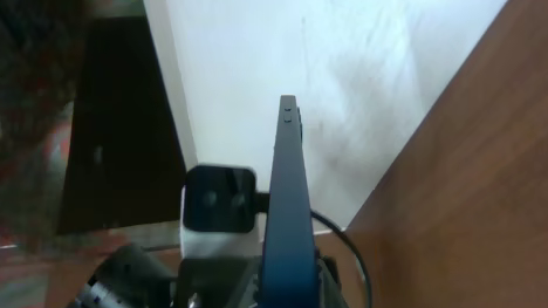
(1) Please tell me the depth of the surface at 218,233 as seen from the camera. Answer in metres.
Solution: Approximately 0.242 metres.
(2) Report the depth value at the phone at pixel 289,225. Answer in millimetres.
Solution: The depth is 95 millimetres.
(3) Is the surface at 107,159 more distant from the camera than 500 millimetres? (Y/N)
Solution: Y
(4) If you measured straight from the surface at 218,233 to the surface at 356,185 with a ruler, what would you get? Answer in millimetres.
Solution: The distance is about 592 millimetres.
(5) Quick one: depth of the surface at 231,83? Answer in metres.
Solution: The camera is 0.469 metres from the surface at 231,83.
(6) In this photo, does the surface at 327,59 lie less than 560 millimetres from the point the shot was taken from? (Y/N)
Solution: Y
